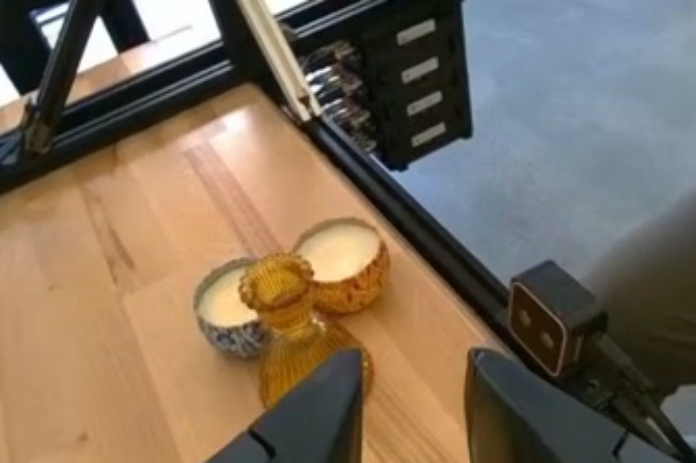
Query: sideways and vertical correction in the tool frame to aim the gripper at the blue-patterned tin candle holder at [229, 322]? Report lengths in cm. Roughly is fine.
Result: Left 9 cm; down 13 cm
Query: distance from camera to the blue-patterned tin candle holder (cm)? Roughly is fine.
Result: 42 cm
